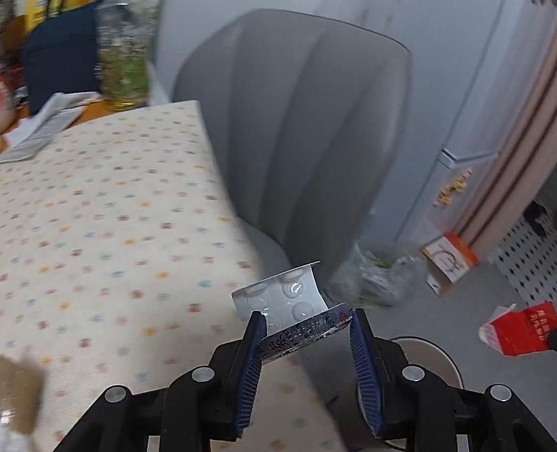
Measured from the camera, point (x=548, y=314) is 17 cm away.
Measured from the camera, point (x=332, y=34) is 46 cm away.
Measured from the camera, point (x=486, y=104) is 64 cm away.
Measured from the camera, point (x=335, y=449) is 15 cm away.
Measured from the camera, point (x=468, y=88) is 65 cm away.
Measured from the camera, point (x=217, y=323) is 20 cm away.
